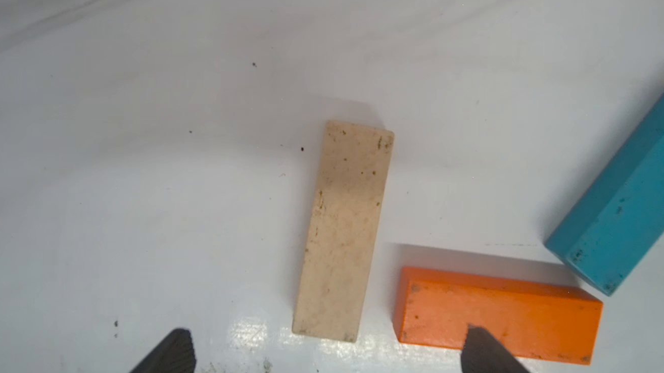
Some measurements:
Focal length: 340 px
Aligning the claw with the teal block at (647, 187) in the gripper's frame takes 137 millimeters to the right and 11 millimeters up.
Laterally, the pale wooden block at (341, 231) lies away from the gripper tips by 5 millimeters to the right.
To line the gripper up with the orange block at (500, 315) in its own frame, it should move 75 millimeters to the right and 39 millimeters down.
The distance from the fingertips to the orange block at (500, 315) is 95 millimeters.
